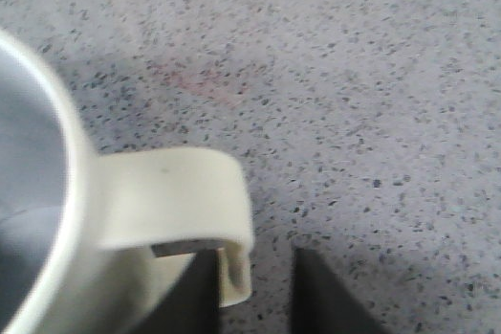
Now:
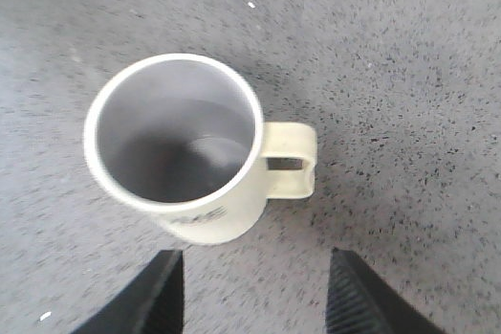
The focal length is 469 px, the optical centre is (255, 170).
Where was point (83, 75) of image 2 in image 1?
out of view
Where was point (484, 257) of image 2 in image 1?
out of view
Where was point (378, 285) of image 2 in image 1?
on the gripper
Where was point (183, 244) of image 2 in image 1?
out of view
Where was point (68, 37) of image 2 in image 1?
out of view
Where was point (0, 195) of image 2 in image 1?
out of view
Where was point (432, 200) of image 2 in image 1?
out of view
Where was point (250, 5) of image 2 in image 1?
out of view
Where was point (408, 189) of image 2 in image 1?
out of view
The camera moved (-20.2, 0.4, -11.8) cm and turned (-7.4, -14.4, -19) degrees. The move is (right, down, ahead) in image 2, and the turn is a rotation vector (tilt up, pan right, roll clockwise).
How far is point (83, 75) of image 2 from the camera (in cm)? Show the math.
In image 1: out of view, so can't triangulate
Estimated depth ≈ 34.4 cm
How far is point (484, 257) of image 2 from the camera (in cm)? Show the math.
In image 1: out of view, so can't triangulate
Estimated depth ≈ 28.1 cm
